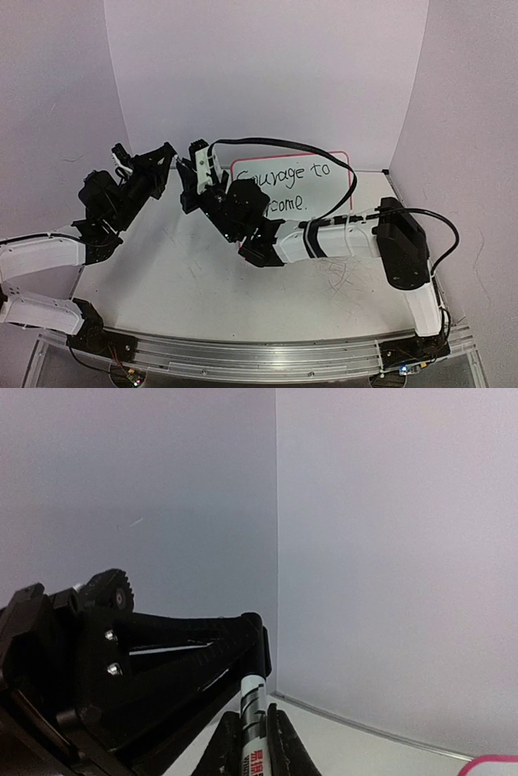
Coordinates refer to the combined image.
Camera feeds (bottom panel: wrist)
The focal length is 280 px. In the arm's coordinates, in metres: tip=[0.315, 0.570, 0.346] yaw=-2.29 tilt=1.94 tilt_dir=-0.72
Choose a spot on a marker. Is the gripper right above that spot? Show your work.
Marker: pixel (253, 699)
Going straight down, the gripper lands at: (259, 722)
Error right in the picture: about -0.001 m
Error up in the picture: about 0.002 m
Picture right, in the arm's axes = (cos(yaw), sin(yaw)) = (cos(-2.29), sin(-2.29)) = (-0.659, -0.752)
Picture up, in the arm's axes = (-sin(yaw), cos(yaw)) = (0.752, -0.659)
Move = error right * picture right + error up * picture up = -0.001 * (-0.659, -0.752) + 0.002 * (0.752, -0.659) = (0.002, -0.001) m
Goal = tip + move = (0.315, 0.570) + (0.002, -0.001) = (0.317, 0.569) m
Length of the move = sqrt(0.002^2 + (-0.001)^2) = 0.002 m
Lined up (within 0.02 m)? 0.002 < 0.02, so yes
